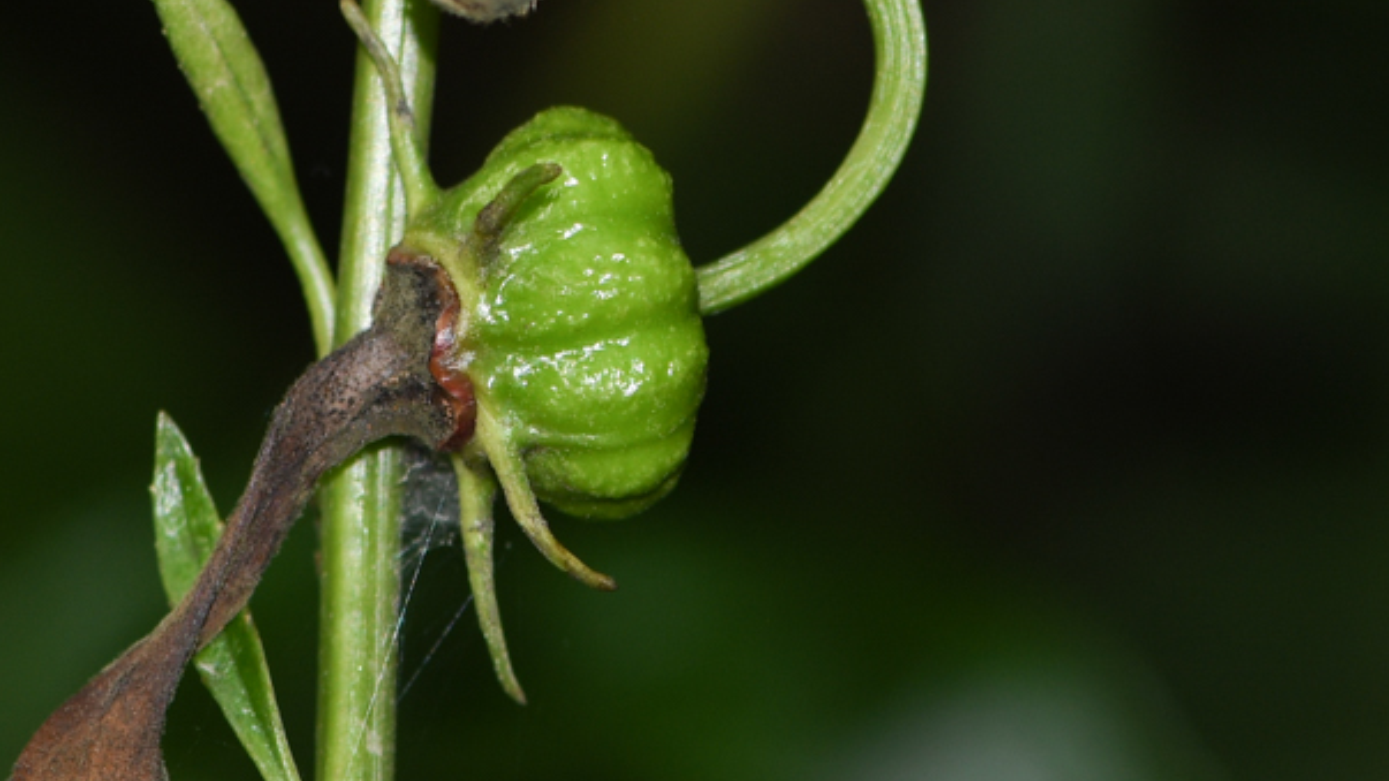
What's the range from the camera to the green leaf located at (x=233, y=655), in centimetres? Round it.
about 10 cm
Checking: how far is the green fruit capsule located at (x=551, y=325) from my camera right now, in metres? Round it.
about 0.10 m
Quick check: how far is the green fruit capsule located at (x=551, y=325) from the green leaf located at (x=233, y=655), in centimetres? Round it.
about 1 cm
